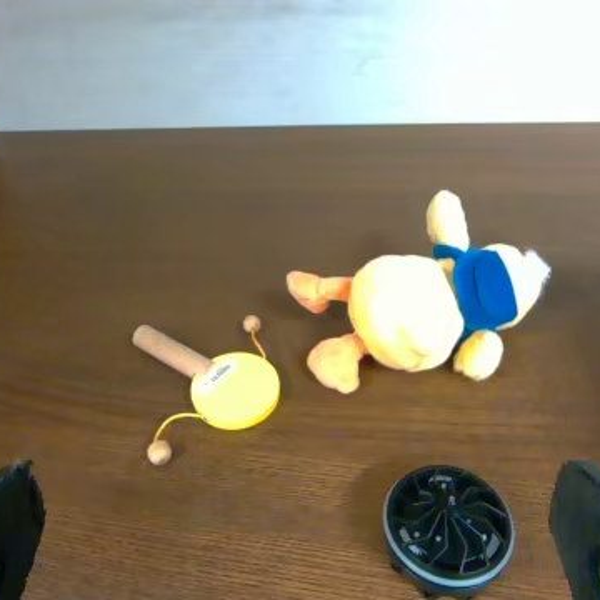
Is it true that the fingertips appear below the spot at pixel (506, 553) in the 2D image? no
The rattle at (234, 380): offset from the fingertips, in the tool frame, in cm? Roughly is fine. left 4 centimetres, down 10 centimetres, forward 19 centimetres
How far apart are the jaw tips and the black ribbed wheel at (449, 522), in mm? approx. 148 millimetres
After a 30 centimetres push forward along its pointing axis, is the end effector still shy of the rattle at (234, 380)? no
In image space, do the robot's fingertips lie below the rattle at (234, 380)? yes
